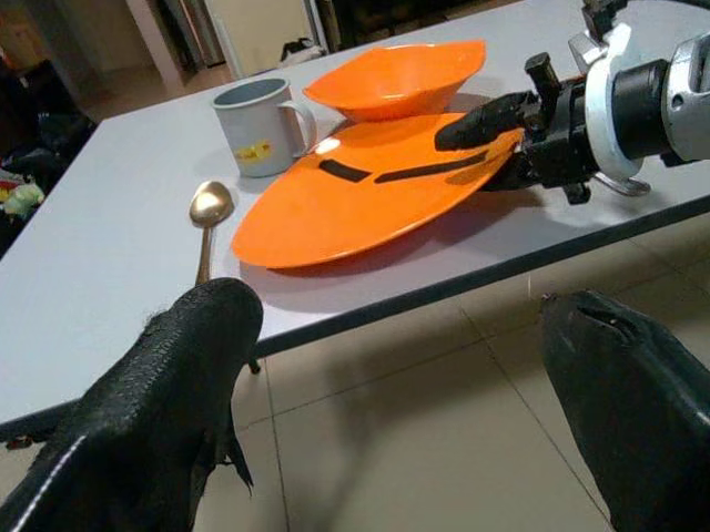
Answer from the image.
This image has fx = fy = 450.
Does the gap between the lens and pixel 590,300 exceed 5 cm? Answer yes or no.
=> Yes.
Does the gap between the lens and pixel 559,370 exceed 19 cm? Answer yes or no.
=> No.
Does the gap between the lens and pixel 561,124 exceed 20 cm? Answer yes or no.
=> Yes.
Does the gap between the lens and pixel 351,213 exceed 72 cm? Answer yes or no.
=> No.
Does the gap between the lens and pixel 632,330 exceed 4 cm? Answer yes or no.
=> Yes.
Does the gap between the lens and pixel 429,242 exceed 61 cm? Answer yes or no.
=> No.
